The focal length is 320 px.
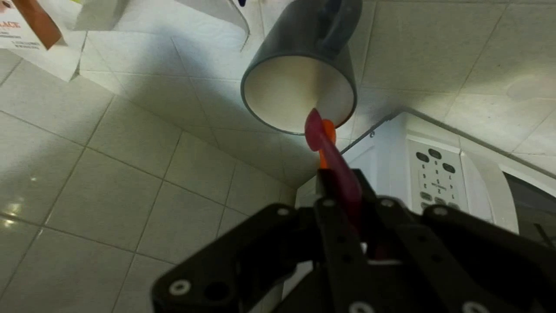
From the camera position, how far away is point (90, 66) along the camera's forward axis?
1.393ft

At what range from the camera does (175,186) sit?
48.3cm

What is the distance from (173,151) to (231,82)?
165mm

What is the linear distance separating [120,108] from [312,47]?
35.1 cm

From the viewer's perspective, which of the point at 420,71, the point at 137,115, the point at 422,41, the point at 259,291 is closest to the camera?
the point at 259,291

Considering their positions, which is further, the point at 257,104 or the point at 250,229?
the point at 257,104

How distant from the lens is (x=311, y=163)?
542 millimetres

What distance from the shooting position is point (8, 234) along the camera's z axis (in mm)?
348

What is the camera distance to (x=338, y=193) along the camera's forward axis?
0.464 ft

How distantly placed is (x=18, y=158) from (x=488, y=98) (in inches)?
21.44

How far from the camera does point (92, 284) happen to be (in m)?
0.381

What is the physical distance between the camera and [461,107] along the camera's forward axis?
0.378 metres

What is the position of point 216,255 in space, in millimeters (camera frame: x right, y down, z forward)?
(-19, 29, 96)

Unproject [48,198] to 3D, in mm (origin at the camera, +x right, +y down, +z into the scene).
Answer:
(-276, 48, 380)

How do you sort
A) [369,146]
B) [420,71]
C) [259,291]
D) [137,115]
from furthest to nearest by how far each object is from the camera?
[137,115], [369,146], [420,71], [259,291]

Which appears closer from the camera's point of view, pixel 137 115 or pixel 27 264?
pixel 27 264

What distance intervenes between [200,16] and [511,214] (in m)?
0.376

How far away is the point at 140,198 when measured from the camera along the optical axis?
44.6 centimetres

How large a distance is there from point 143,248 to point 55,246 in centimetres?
9.8

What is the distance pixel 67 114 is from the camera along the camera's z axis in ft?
1.374

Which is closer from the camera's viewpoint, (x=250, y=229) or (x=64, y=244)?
(x=250, y=229)

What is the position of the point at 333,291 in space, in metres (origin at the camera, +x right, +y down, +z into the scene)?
(0.012, 0.031, 0.074)

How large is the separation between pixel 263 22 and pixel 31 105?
310mm
